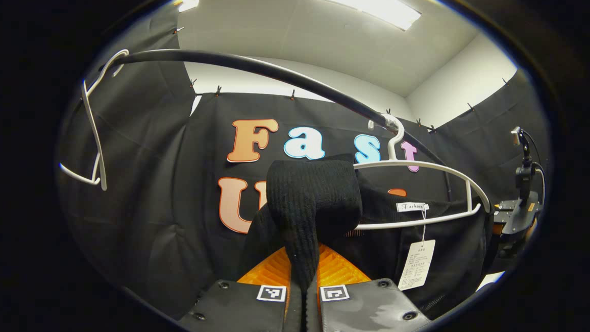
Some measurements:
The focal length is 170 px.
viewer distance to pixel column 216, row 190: 0.75 m
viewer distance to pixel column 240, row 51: 1.40 m
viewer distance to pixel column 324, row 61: 1.63 m
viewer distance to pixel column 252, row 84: 1.30 m
